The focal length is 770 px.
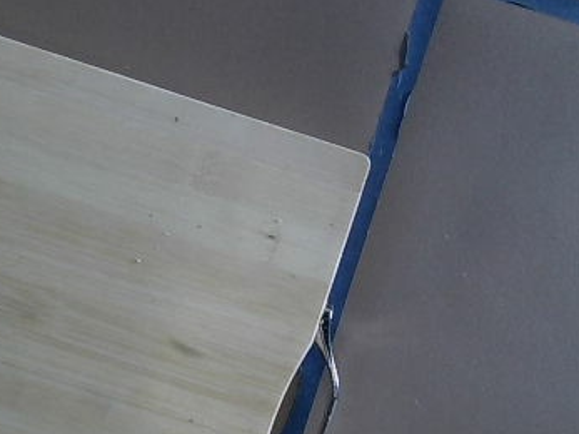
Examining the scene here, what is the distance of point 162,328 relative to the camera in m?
0.33

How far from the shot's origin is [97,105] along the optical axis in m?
0.33

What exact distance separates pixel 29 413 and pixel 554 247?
0.24 meters

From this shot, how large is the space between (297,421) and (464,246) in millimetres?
106

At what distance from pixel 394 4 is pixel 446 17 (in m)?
0.02

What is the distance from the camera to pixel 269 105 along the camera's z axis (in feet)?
1.11

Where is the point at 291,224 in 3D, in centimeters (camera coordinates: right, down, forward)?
(0.1, 0.3, 32.9)

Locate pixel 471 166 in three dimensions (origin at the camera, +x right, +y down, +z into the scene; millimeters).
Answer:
(78, -22, 342)

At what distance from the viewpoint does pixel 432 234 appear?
34.1cm

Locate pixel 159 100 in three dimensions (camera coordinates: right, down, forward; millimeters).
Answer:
(-55, -49, 327)

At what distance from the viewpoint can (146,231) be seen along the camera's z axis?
32.5 cm

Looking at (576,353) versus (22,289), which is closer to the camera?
(22,289)

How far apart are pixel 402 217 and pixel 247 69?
0.09 m

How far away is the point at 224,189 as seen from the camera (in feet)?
1.08

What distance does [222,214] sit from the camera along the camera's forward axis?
1.074 feet

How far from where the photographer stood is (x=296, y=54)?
0.34 meters

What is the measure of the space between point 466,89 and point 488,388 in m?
0.13

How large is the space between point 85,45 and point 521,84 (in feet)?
0.61

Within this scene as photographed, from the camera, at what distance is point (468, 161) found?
0.34 m
